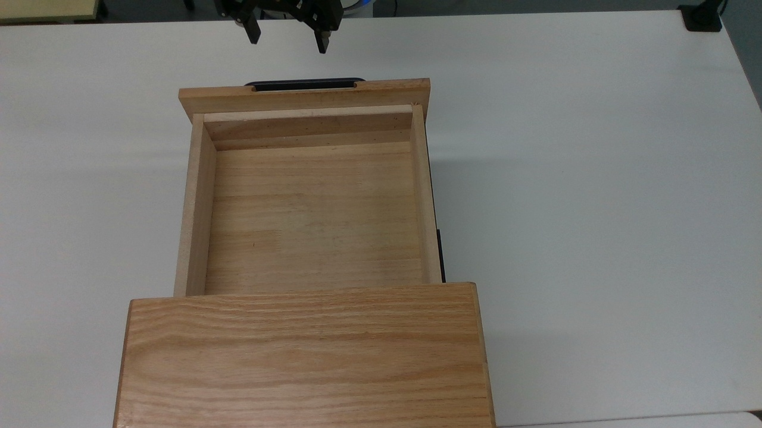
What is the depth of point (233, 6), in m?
0.644
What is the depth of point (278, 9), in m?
0.616
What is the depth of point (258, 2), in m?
0.603
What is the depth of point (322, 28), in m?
0.628
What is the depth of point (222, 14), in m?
0.643
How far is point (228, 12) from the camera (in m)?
0.642
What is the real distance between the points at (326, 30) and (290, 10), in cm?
5.8
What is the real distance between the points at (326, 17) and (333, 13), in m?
0.009
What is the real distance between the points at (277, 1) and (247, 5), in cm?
4.3
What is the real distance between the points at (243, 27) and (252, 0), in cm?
7.0
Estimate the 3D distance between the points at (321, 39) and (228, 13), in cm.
11.5
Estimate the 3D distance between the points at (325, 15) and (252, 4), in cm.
8.7
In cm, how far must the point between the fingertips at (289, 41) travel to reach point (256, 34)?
4.4
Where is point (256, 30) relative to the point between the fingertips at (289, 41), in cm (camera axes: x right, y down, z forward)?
-4.3, -1.5, -0.1
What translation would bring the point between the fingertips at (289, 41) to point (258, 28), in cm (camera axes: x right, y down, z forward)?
-4.1, -1.8, 0.3
